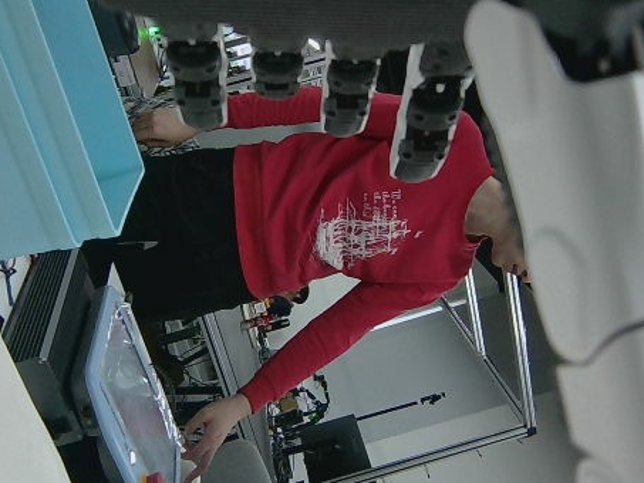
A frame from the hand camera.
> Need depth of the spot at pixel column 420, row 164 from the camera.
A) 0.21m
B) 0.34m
A
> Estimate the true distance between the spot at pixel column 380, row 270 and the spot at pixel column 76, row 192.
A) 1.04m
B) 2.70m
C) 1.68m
A
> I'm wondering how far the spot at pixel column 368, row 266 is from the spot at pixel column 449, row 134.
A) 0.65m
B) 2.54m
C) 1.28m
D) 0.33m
C
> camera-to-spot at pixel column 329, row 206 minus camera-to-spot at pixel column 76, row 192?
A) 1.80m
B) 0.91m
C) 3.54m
B
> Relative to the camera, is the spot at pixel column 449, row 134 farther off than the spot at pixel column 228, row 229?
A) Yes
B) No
B
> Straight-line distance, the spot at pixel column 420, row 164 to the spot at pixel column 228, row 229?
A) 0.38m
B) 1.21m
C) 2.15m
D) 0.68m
B
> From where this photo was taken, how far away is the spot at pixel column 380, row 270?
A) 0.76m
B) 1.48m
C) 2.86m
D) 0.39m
B
